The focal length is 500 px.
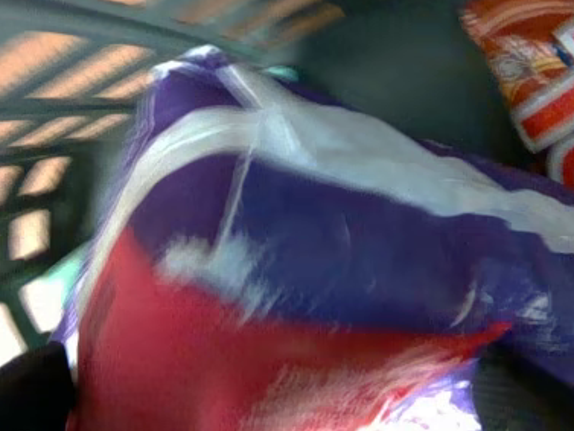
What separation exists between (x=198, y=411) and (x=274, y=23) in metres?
0.088

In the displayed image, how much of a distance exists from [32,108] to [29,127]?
0.016 meters

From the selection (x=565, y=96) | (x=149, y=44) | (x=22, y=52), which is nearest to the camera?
(x=22, y=52)

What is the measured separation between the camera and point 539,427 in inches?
2.95

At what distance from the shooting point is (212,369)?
0.079 metres

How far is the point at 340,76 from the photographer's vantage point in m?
0.156

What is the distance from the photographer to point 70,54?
0.084m

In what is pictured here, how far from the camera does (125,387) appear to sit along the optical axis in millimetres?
81

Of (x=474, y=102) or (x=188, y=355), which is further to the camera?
(x=474, y=102)

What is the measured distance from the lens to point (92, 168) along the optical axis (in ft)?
0.587

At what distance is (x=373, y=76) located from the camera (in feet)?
0.509

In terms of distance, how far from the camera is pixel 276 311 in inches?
3.15

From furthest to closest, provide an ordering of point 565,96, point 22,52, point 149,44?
point 565,96 → point 149,44 → point 22,52

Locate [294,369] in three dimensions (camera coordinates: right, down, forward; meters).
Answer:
(0.001, 0.025, 0.082)

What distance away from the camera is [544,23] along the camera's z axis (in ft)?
0.448

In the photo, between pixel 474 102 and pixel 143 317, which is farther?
pixel 474 102

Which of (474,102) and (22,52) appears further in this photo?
(474,102)

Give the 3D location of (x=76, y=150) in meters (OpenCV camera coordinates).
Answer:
(-0.072, -0.023, 0.167)

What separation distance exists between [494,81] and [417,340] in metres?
0.094

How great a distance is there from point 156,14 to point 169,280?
45 mm

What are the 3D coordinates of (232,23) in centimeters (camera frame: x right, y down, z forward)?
(-1.2, -4.1, 10.5)

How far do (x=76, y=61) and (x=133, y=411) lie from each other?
0.062 m
